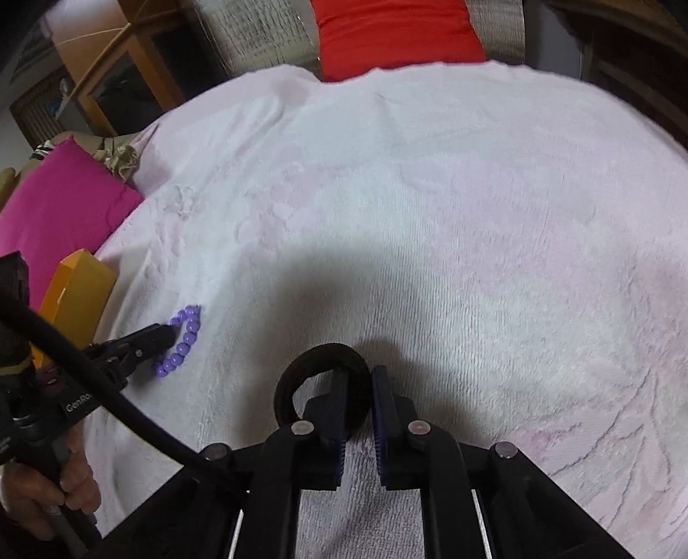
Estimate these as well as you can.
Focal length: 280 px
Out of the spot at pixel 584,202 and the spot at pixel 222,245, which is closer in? the spot at pixel 584,202
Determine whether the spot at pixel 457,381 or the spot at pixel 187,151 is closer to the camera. the spot at pixel 457,381
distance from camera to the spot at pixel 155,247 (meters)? around 0.269m
